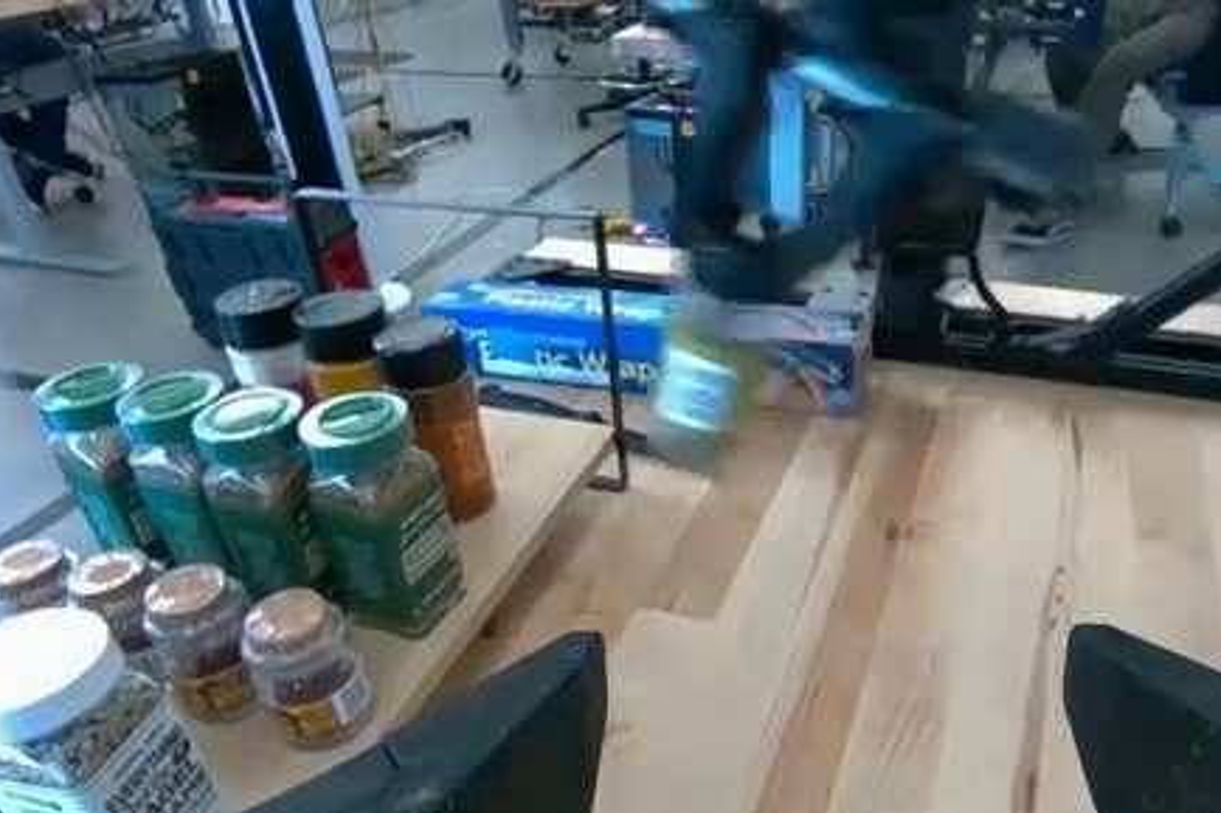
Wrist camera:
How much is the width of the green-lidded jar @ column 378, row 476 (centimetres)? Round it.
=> 5 centimetres
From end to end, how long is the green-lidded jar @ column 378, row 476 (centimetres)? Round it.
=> 11 centimetres
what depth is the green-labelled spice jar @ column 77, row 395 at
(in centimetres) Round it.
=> 40 centimetres
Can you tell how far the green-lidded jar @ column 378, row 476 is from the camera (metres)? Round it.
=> 0.38 metres
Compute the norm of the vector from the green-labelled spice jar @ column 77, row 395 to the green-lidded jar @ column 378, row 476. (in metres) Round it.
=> 0.15 metres
